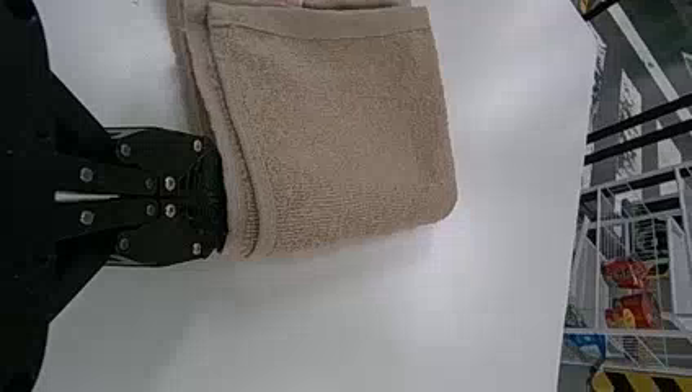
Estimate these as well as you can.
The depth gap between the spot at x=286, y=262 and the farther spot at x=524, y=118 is 22 centimetres.
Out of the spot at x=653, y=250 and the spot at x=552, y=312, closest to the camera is the spot at x=552, y=312.
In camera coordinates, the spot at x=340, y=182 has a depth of 21 centimetres.
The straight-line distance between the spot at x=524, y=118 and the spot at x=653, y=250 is 208 centimetres.
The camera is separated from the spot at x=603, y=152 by 205 centimetres.
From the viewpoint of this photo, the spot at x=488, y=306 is 30 centimetres away.
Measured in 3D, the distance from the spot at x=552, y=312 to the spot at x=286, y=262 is 29 centimetres.
